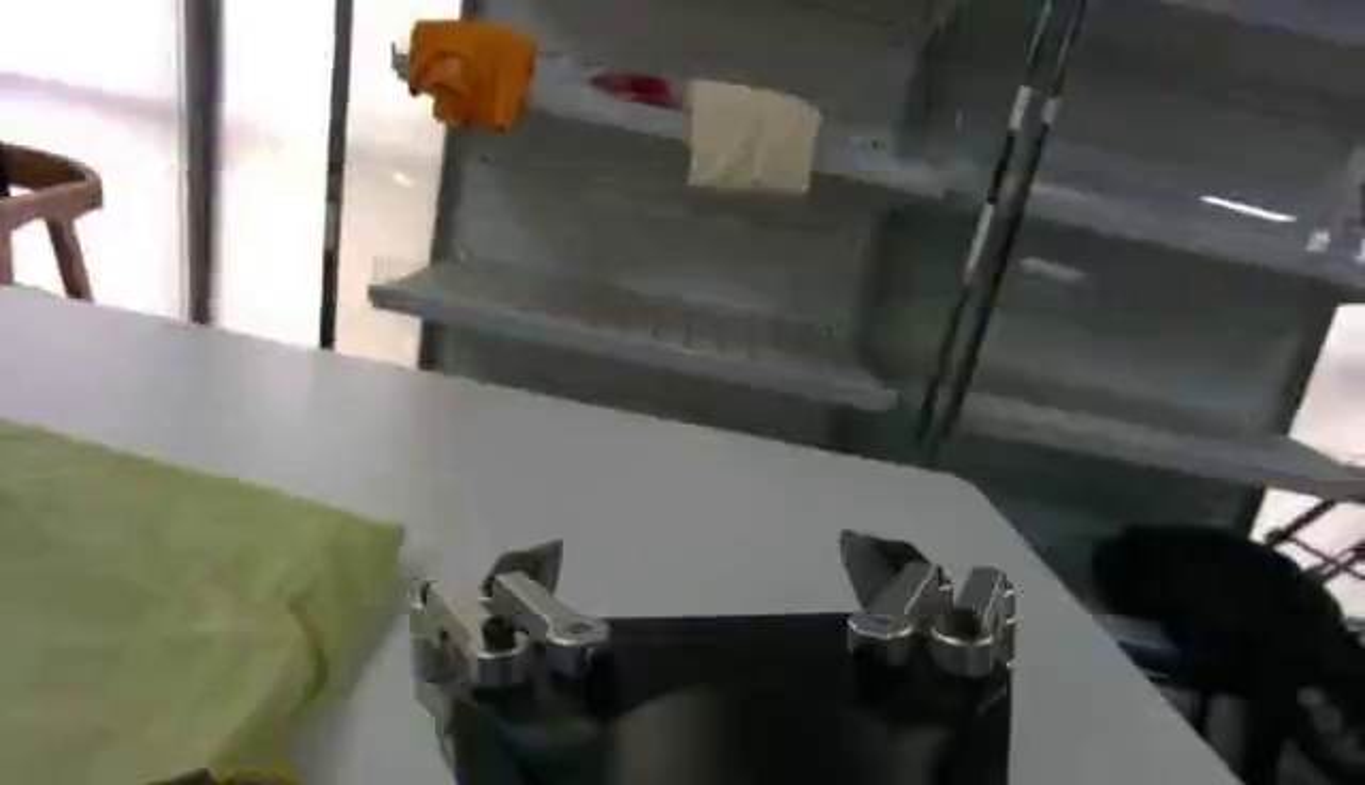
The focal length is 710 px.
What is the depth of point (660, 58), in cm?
140.0
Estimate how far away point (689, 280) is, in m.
1.496
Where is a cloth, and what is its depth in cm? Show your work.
Position in the image: (472, 60)
Edge pixels: (407, 66), (530, 81)
Size in the image = sqrt((530 - 407)^2 + (81 - 66)^2) = 124 px
Actual size ≈ 18.7 cm
Distance from the camera = focal length * actual size / size in the image = 710 * 18.7 / 124 = 107.1 cm
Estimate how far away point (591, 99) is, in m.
1.088
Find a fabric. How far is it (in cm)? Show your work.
Position in the image: (756, 126)
Edge pixels: (690, 133), (814, 142)
Size in the image = sqrt((814 - 690)^2 + (142 - 133)^2) = 124 px
Actual size ≈ 18.9 cm
Distance from the camera = focal length * actual size / size in the image = 710 * 18.9 / 124 = 108.2 cm
